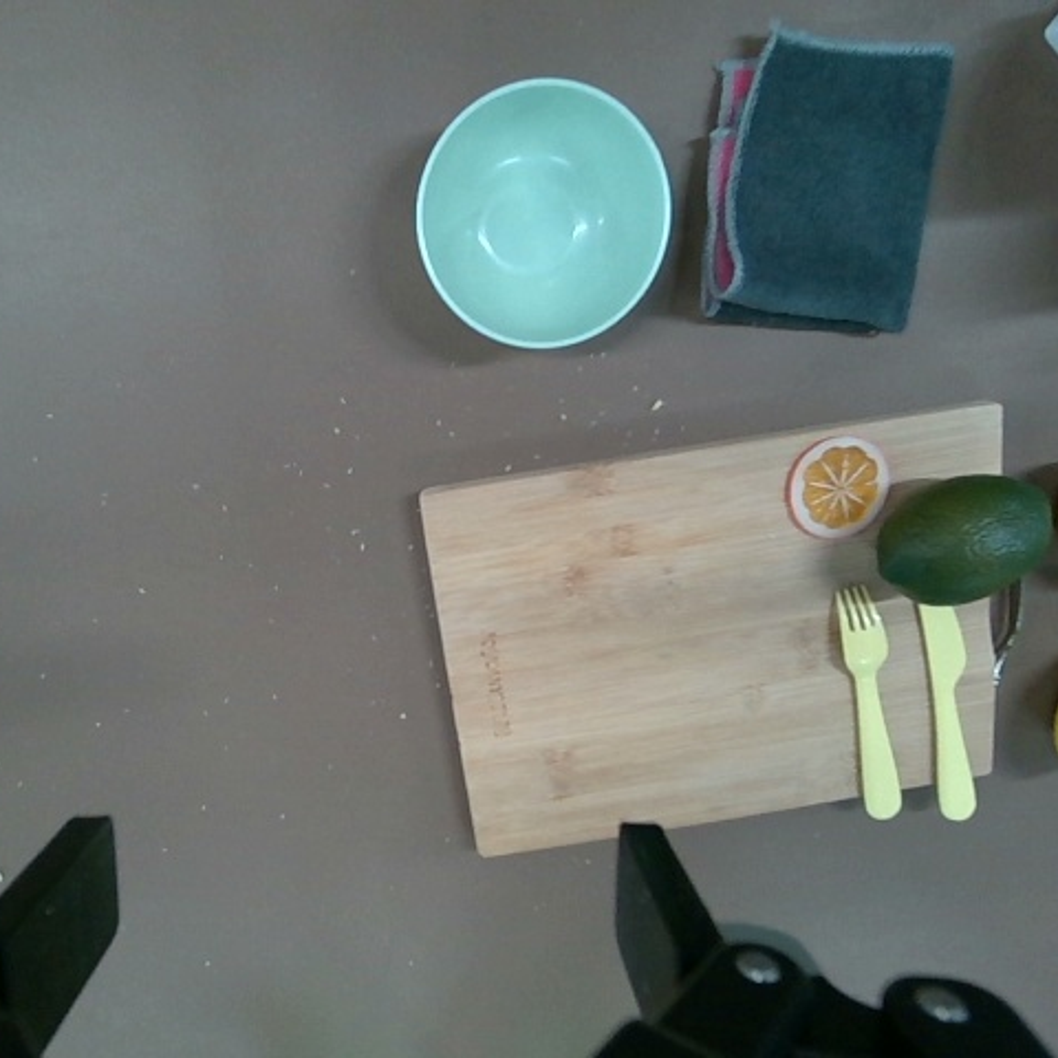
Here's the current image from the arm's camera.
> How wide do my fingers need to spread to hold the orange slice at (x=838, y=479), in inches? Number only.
2
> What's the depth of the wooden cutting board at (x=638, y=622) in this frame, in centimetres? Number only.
50
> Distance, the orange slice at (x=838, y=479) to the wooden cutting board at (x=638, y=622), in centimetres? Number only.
14
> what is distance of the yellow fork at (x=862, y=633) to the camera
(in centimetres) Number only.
49
